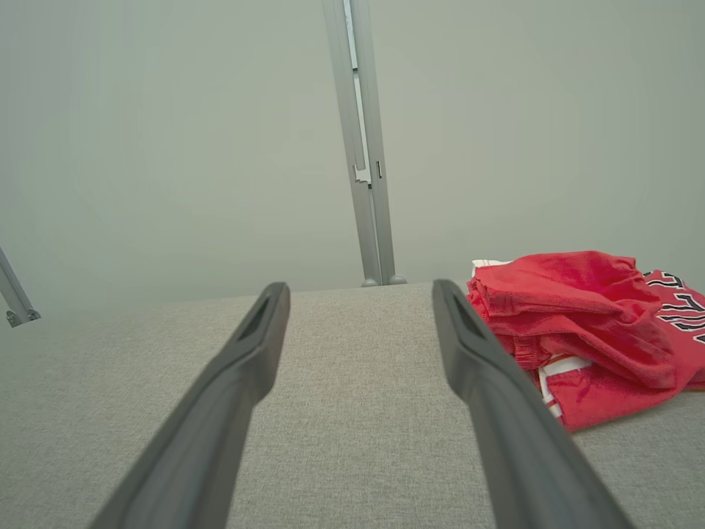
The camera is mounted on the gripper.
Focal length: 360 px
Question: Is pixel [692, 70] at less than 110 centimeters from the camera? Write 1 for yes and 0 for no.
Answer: 1

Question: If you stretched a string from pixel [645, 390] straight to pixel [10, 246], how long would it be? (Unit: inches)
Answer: approximately 52.1 inches

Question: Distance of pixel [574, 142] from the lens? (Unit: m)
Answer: approximately 0.691 meters

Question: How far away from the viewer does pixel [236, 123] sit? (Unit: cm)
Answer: approximately 74.4 centimeters

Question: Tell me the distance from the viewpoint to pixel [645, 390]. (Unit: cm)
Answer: approximately 26.5 centimeters

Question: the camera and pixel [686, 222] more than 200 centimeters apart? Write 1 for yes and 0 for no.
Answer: 0

